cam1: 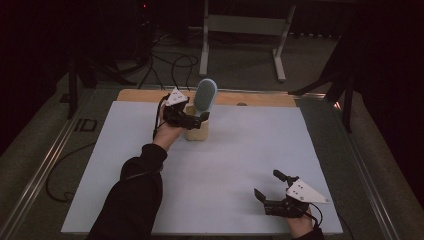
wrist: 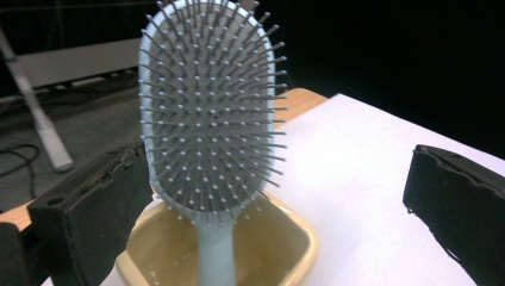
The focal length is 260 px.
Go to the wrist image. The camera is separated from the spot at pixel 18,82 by 117 centimetres.
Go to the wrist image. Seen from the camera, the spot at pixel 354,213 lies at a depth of 29 centimetres.
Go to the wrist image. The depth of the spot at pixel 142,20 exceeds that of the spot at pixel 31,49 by 31 centimetres.
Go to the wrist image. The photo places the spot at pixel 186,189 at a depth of 13 centimetres.
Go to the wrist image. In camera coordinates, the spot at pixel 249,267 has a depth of 20 centimetres.
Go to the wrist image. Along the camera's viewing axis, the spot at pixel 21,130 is 139 centimetres out.
